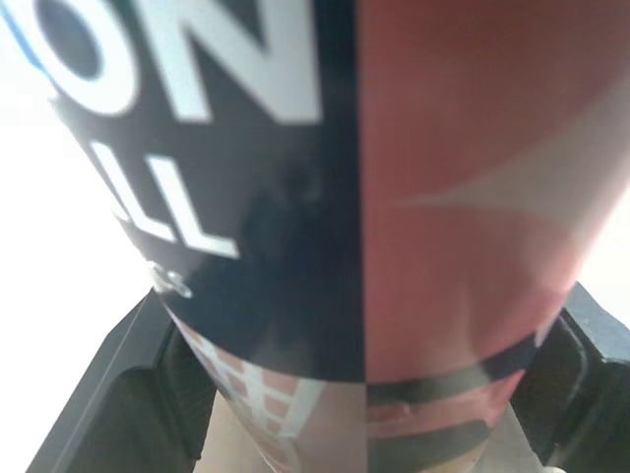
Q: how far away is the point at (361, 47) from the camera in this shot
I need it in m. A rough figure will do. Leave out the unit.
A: 0.03
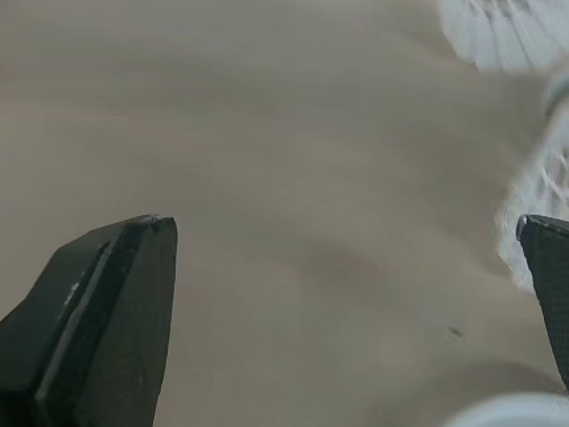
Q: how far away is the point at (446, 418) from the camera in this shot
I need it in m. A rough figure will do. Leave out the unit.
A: 0.13
